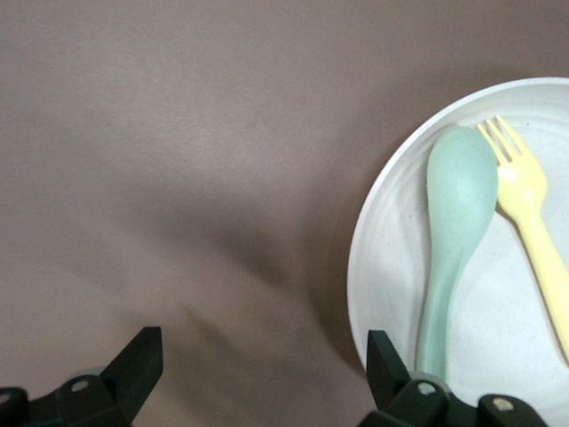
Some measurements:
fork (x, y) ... column 536, row 215
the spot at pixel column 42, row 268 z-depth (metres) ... 0.186
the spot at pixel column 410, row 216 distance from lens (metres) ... 0.195
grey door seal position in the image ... no grey door seal visible
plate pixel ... column 391, row 269
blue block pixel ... no blue block in this image
